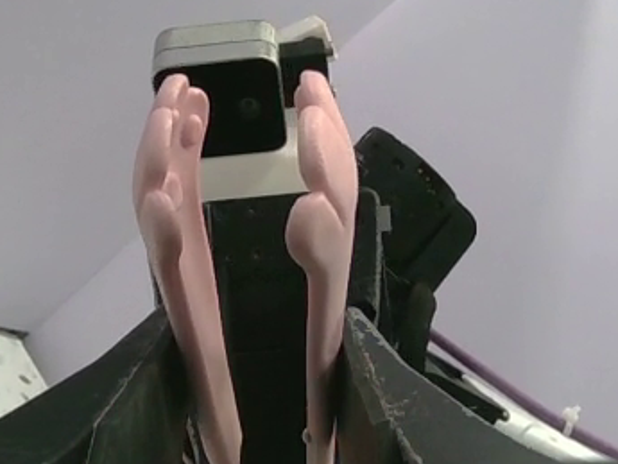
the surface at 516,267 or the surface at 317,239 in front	surface at 317,239
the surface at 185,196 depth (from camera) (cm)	11
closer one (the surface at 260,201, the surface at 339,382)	surface at 339,382
